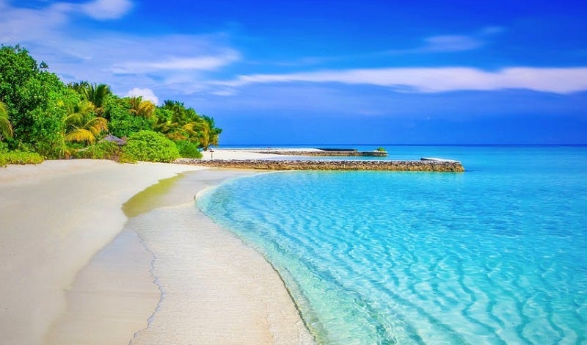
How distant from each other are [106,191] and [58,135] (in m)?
13.8

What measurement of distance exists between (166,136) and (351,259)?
39.5 metres

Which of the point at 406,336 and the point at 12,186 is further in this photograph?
the point at 12,186

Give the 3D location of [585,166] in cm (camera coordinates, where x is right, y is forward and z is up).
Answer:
(3157, 4988, 59)

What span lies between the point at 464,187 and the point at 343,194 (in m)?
8.91

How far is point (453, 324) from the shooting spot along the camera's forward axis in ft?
19.8

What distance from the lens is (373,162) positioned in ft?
138

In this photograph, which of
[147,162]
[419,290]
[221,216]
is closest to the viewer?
[419,290]

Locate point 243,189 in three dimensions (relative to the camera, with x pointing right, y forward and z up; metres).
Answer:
(-2.48, 22.81, -0.85)

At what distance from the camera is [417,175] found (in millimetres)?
37000

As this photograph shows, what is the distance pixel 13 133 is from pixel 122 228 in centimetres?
1777

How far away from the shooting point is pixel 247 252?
9.41 metres

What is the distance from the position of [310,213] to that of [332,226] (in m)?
2.39

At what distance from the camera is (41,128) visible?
25016 millimetres

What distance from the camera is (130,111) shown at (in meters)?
41.7

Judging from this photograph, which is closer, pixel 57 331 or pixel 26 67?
pixel 57 331

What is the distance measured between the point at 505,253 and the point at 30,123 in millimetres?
24007

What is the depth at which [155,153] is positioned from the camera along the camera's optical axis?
1479 inches

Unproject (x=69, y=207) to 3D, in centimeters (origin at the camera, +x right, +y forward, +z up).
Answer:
(-641, 1320, -100)

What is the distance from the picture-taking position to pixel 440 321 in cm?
613

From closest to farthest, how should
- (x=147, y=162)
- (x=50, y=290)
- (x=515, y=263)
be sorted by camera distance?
(x=50, y=290)
(x=515, y=263)
(x=147, y=162)

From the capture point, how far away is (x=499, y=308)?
21.8 ft

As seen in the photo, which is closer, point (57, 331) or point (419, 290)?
point (57, 331)
